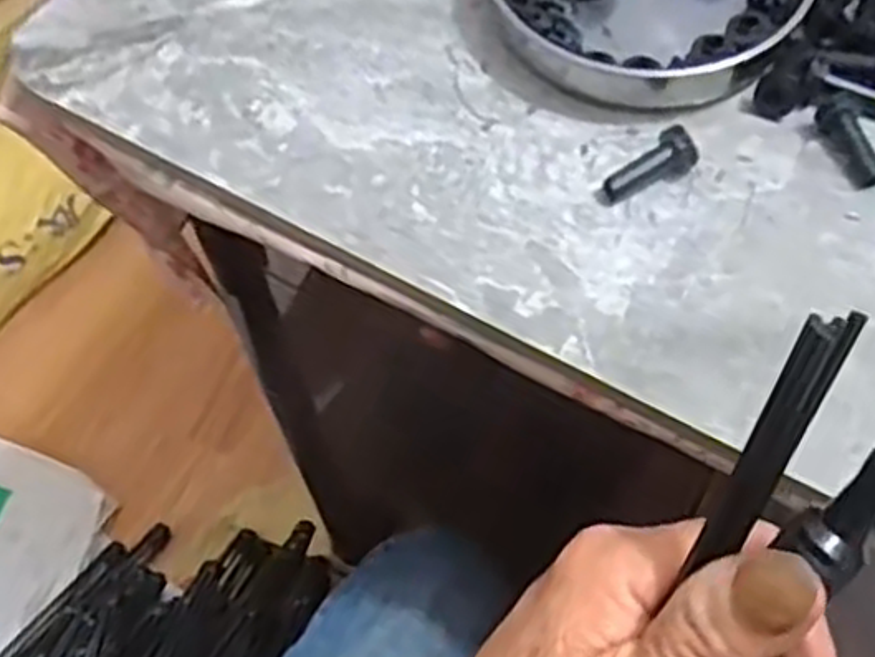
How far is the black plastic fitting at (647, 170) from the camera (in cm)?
41.7
